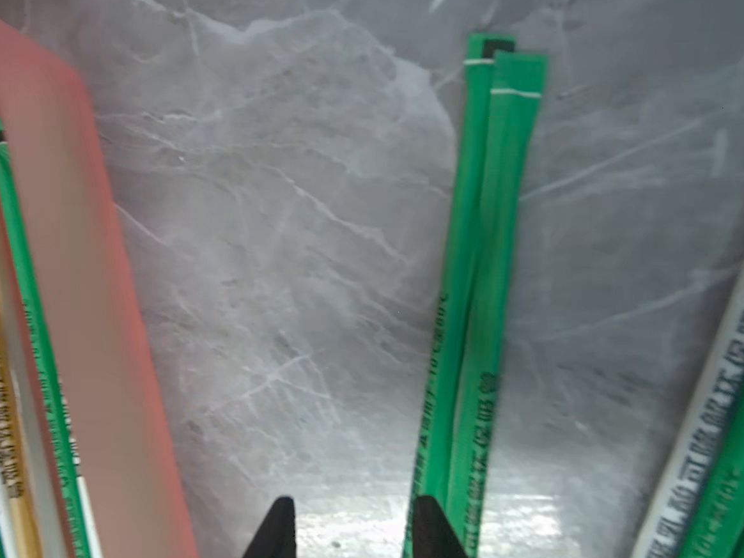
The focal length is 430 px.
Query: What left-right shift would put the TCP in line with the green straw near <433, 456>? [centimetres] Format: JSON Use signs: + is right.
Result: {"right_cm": 2.3}
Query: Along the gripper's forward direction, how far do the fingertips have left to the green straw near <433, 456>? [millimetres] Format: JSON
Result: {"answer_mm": 34}
